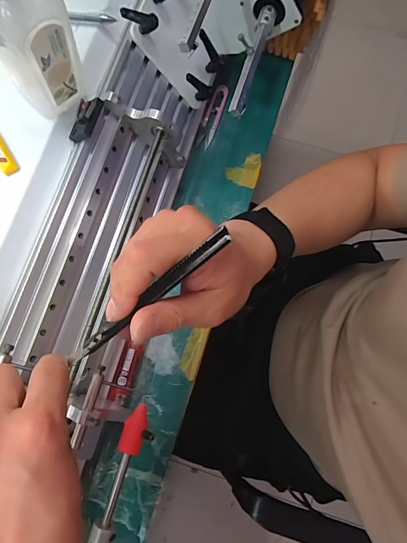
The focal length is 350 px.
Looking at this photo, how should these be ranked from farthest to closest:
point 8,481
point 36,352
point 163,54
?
point 163,54 > point 36,352 > point 8,481

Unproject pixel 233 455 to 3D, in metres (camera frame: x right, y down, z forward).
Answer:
(0.048, 0.297, 0.558)

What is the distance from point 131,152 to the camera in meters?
0.42

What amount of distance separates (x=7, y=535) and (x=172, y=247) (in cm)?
15.9

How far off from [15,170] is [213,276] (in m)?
0.24

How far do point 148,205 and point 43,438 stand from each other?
28.6 cm

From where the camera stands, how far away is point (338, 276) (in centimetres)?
55.6

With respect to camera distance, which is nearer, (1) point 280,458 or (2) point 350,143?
(1) point 280,458

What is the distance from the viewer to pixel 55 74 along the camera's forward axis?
1.033 ft

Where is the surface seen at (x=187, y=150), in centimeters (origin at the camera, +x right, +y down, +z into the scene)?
(-2.3, -16.9, 50.3)

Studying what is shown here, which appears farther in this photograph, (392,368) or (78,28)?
(78,28)

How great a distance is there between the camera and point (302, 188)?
1.197 feet

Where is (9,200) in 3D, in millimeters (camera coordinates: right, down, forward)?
(-184, -67, 332)

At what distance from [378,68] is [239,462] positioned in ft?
5.21

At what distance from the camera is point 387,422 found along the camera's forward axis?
0.917 ft

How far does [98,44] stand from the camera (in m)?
0.40

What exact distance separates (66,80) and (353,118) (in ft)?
5.07

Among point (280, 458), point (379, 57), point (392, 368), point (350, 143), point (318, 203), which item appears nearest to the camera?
point (392, 368)

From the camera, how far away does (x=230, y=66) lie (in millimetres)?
501

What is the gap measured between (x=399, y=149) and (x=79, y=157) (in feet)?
1.09

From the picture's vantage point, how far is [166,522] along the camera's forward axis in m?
1.01

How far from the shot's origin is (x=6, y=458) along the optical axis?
0.16 m

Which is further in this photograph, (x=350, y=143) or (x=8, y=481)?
(x=350, y=143)
